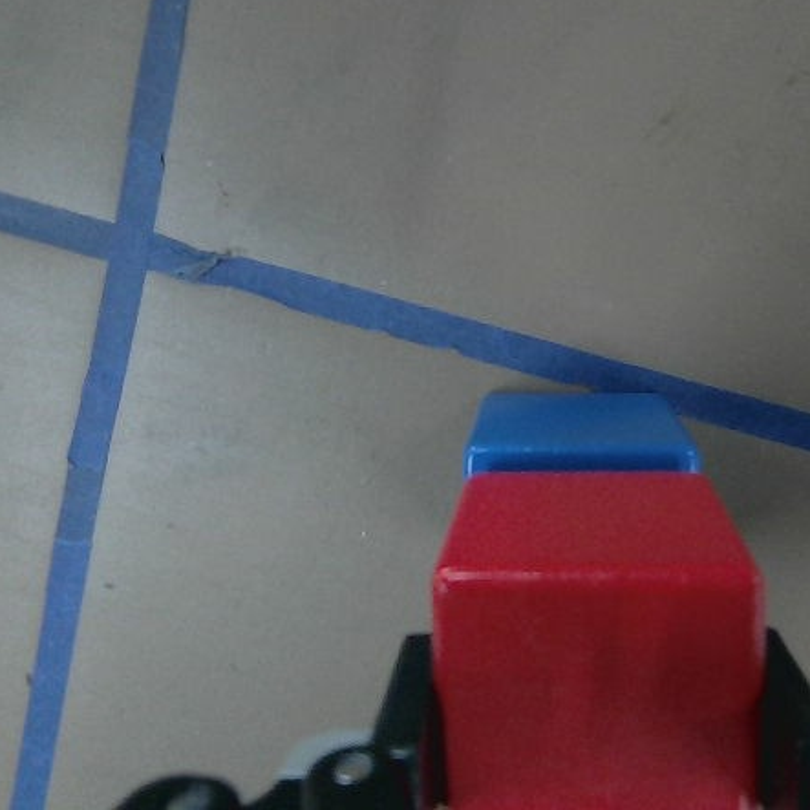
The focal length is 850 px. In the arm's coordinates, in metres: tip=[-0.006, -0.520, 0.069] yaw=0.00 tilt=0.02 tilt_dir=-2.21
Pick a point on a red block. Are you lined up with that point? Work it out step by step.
Red block: at (595, 648)
Where the gripper would land: (587, 677)
Gap right in the image ≈ 0.000 m
Gap up in the image ≈ 0.018 m
Image right, in the arm's axes = (cos(yaw), sin(yaw)) = (cos(0.00), sin(0.00)) = (1.000, 0.000)
Image up, in the arm's axes = (-sin(yaw), cos(yaw)) = (0.000, 1.000)
Move = gap right × image right + gap up × image up = 0.000 × (1.000, 0.000) + 0.018 × (0.000, 1.000) = (0.000, 0.018) m
Goal = tip + move = (-0.006, -0.520) + (0.000, 0.018) = (-0.006, -0.502) m
Distance to move = √(0.000² + 0.018²) = 0.018 m
Lined up (within 0.02 m)? 0.018 < 0.02, so yes
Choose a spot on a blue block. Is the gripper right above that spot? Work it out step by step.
Blue block: at (578, 436)
Where the gripper would land: (587, 677)
Gap right in the image ≈ 0.001 m
Gap up in the image ≈ 0.040 m
Image right, in the arm's axes = (cos(yaw), sin(yaw)) = (cos(0.00), sin(0.00)) = (1.000, 0.000)
Image up, in the arm's axes = (-sin(yaw), cos(yaw)) = (0.000, 1.000)
Move = gap right × image right + gap up × image up = 0.001 × (1.000, 0.000) + 0.040 × (0.000, 1.000) = (0.001, 0.040) m
Goal = tip + move = (-0.006, -0.520) + (0.001, 0.040) = (-0.005, -0.480) m
Distance to move = √(0.001² + 0.040²) = 0.040 m
Lined up (within 0.02 m)? 0.040 ≥ 0.02, so no
